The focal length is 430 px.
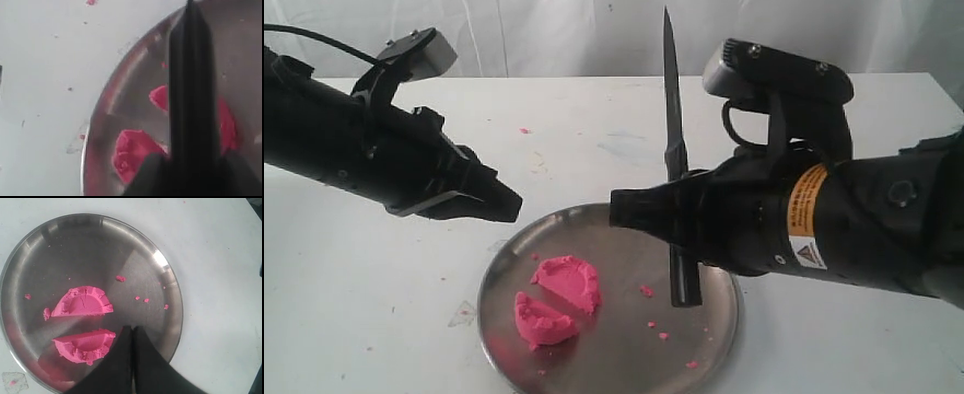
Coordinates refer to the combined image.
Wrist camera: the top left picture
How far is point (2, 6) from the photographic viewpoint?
1.779 ft

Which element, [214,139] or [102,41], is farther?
[102,41]

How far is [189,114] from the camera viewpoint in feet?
0.372

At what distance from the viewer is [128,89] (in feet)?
1.248

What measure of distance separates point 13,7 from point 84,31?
0.122 metres

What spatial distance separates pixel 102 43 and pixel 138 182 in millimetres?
352

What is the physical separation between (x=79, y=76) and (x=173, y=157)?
0.333 metres

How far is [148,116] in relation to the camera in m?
0.368

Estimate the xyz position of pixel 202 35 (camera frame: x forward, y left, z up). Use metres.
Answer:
(0.121, -0.020, 0.018)

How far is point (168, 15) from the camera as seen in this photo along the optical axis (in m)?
0.416

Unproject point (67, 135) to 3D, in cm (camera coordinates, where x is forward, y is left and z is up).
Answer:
(41.1, 5.7, -3.4)

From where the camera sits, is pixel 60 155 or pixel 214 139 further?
pixel 60 155

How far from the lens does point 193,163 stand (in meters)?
0.110

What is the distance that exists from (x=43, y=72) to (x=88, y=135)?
122mm

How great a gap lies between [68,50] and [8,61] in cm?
7.8

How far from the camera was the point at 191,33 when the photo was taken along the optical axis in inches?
4.71

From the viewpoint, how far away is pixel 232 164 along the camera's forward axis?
102mm

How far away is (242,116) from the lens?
1.080 feet

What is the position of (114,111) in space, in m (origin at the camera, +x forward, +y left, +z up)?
(0.376, 0.014, -0.012)

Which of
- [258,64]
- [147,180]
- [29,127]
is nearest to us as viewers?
[147,180]

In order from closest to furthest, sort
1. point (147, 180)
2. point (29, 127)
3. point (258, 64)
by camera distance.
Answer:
point (147, 180)
point (258, 64)
point (29, 127)

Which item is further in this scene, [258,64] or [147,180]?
[258,64]
